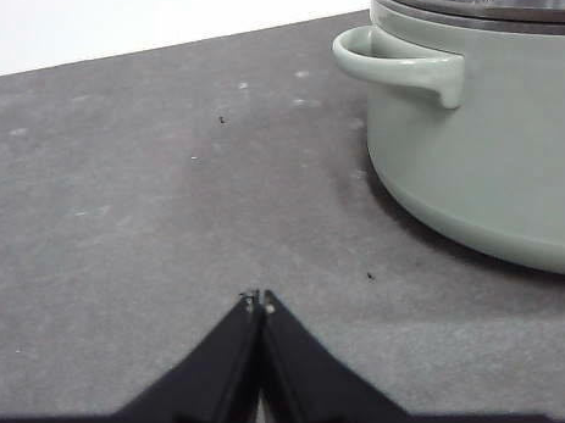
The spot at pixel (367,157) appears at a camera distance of 17 in.
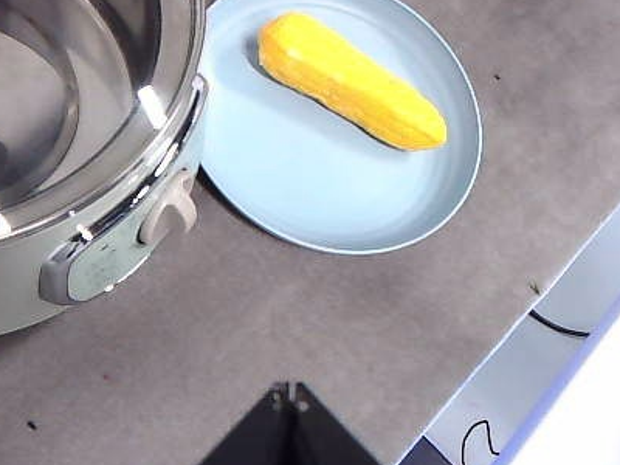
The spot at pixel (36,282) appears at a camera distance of 11 in.
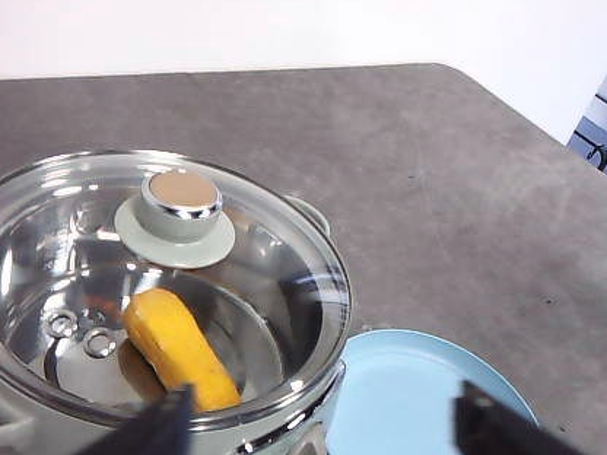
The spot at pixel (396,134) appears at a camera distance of 37 in.
